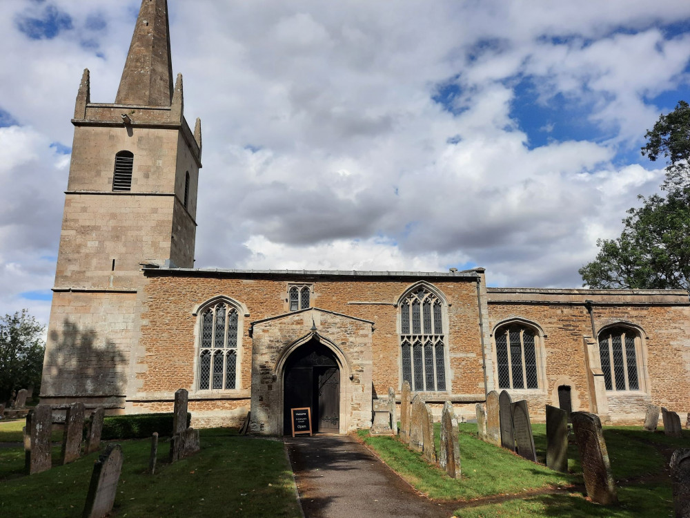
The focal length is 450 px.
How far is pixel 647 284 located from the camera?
30.9 metres

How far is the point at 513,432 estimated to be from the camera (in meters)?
12.5

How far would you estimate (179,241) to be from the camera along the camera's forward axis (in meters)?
22.1

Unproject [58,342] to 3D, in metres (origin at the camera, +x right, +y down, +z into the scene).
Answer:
(-11.54, 3.35, 18.23)

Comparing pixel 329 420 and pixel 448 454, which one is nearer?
pixel 448 454

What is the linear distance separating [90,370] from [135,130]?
11323 millimetres

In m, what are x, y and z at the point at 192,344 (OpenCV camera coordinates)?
(-5.84, 3.28, 17.30)

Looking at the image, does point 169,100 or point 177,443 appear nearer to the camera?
point 177,443

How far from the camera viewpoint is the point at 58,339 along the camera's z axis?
60.0 ft

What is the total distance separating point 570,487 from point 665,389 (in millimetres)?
13359

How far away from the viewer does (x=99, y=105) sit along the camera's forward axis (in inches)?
861

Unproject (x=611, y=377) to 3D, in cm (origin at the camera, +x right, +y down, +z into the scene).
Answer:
(1124, 499, 1909)

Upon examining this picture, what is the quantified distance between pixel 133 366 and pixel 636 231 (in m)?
32.3

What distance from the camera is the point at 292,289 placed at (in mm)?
18406

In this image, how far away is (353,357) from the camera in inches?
616

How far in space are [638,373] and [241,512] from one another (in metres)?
18.7

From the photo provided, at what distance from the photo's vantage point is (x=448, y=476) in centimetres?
950

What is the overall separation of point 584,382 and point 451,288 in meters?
6.69

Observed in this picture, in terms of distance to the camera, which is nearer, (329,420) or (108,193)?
(329,420)

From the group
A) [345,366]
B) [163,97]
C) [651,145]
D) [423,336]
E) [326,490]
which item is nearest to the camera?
[326,490]

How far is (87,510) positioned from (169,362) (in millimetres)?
10718

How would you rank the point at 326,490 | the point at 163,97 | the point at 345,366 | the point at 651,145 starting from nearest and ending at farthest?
the point at 326,490 < the point at 345,366 < the point at 163,97 < the point at 651,145

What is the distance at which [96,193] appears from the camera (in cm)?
2083
